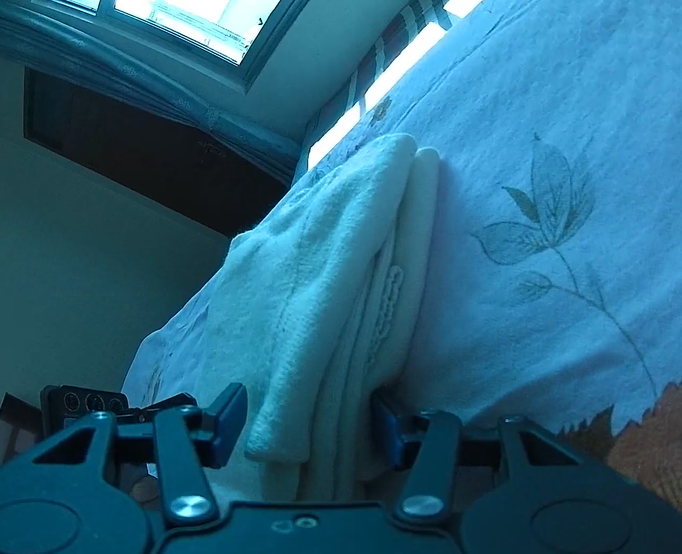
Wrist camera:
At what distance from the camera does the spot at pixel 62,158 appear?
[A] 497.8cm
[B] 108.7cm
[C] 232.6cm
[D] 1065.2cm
[C] 232.6cm
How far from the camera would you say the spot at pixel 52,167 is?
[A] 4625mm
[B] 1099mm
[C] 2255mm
[C] 2255mm
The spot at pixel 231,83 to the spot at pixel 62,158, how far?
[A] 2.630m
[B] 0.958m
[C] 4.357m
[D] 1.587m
[D] 1.587m
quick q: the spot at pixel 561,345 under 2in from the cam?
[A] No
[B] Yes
[A] No
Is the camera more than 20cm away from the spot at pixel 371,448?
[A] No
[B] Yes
[A] No
